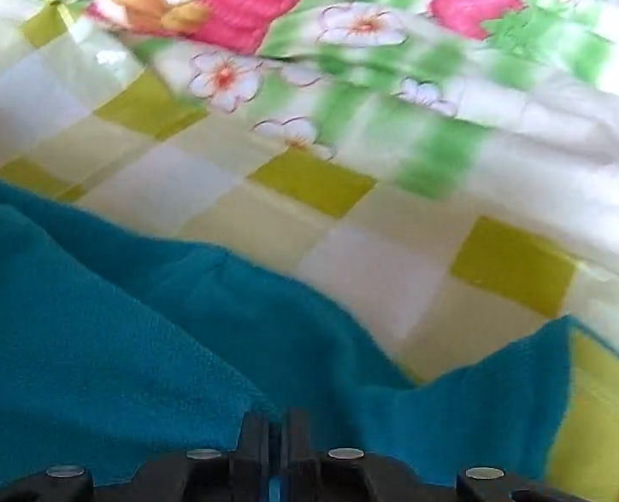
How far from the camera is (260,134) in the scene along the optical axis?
1.188ft

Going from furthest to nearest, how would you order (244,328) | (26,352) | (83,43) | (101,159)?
1. (83,43)
2. (101,159)
3. (244,328)
4. (26,352)

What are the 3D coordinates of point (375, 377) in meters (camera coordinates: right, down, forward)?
(0.025, 0.047, 0.233)

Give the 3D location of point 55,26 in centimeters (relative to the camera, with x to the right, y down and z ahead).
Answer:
(-15.6, -14.0, 35.7)

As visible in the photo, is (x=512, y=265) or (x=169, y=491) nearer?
(x=169, y=491)

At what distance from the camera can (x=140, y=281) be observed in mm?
248

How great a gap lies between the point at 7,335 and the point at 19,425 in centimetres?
3.0

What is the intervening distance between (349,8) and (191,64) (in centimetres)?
12.5

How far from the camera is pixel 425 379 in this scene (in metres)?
0.245

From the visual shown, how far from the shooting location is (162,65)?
392mm

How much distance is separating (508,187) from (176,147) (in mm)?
181

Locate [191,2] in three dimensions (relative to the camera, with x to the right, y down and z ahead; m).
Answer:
(-0.090, -0.193, 0.463)

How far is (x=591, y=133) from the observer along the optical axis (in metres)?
0.371

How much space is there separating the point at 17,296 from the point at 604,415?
0.202m

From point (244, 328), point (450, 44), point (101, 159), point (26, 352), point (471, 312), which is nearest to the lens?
point (26, 352)

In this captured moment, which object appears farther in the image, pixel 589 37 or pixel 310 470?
pixel 589 37

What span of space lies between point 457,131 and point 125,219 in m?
0.195

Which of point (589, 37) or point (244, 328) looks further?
point (589, 37)

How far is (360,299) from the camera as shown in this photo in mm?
270

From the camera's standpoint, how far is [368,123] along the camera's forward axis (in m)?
0.369

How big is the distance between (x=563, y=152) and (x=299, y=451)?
30.1cm

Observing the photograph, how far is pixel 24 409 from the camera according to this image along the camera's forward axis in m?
0.165

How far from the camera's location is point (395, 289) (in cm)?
27.7
